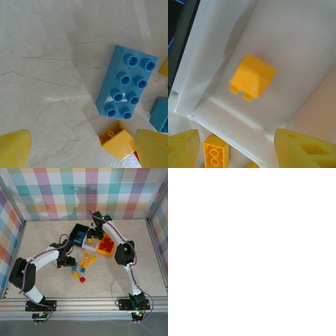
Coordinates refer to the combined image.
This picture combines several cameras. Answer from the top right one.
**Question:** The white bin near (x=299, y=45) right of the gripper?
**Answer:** Yes

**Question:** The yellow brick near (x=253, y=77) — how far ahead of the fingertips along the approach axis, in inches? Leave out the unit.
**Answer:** 2.1

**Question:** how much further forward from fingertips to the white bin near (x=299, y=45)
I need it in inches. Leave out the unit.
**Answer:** 2.9

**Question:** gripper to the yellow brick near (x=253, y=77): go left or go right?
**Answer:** right

